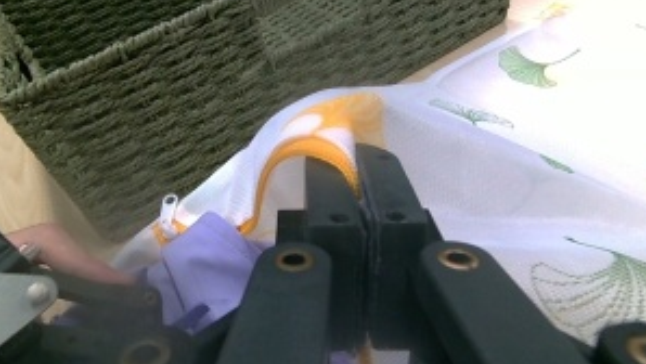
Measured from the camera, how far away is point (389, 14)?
33.9cm

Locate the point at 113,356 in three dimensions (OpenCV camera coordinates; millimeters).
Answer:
(-24, 20, 55)

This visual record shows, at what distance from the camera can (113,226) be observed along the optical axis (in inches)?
12.18

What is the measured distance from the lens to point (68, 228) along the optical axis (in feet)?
1.100

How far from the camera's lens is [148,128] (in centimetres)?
28.6

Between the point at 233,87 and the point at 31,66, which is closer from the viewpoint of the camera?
the point at 233,87

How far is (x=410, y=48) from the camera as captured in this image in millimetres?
369

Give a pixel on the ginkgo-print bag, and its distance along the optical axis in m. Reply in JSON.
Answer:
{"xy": [603, 146], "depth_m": 0.295}

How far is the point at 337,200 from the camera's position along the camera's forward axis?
3.42 inches

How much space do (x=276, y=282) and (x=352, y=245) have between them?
0.061 ft

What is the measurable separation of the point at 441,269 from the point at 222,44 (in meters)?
0.245

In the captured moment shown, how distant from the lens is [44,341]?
0.181 m

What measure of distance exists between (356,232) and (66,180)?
254 millimetres

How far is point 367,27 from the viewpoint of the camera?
0.335m

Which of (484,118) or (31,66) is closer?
(484,118)

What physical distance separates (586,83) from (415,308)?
324 millimetres

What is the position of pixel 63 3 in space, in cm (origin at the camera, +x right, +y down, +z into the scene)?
(-25.4, -17.5, 44.1)

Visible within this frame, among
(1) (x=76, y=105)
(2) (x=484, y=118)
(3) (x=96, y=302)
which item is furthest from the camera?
(2) (x=484, y=118)
